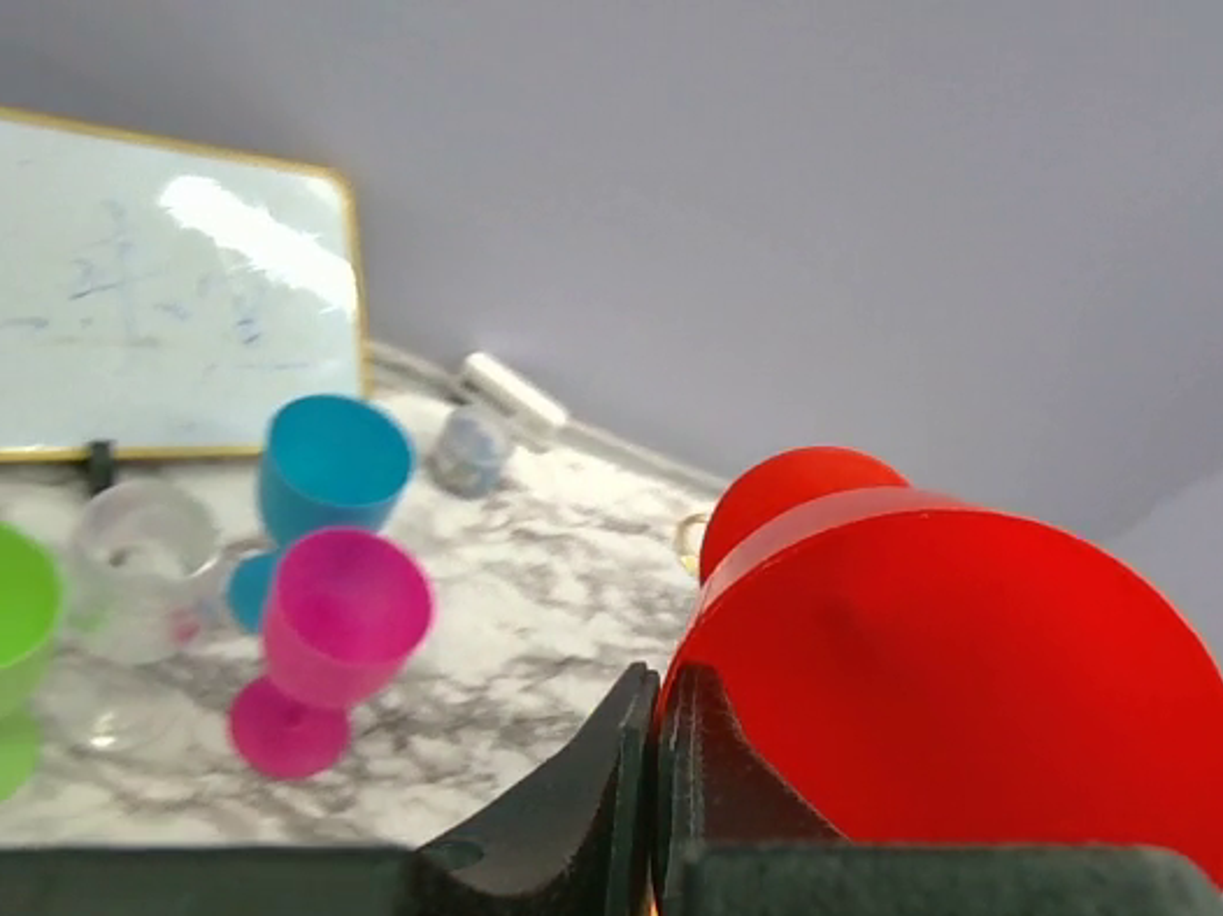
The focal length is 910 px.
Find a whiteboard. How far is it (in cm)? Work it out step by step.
Location: (159, 289)
Endpoints: (163, 140), (163, 456)
Span in pixels = 456 - 140 = 316 px
Real span ≈ 21.1 cm
Distance from the camera = focal length · real span / span in pixels = 910 · 21.1 / 316 = 60.8 cm
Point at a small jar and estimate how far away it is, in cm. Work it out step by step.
Location: (475, 447)
Endpoints: (453, 491), (490, 413)
Span in pixels = √((490 - 453)² + (491 - 413)²) = 86 px
Real span ≈ 7.1 cm
Distance from the camera = focal length · real span / span in pixels = 910 · 7.1 / 86 = 75.1 cm
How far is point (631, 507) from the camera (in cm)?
87.2
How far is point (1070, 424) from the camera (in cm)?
96.2
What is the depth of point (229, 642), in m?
0.593
